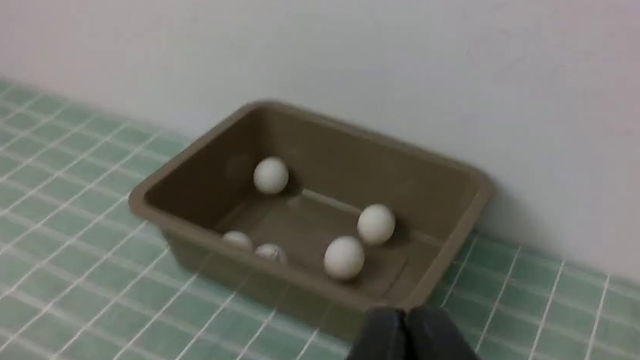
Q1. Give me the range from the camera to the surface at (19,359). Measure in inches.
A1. Approximately 24.7 in.

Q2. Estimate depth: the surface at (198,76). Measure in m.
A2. It's roughly 0.748 m from the lens.

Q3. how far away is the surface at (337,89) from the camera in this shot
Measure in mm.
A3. Estimated at 665 mm.

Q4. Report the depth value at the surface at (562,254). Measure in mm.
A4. Depth: 652 mm.

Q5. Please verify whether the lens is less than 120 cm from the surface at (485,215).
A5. yes

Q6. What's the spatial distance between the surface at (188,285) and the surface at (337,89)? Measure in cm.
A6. Close to 25.0 cm.

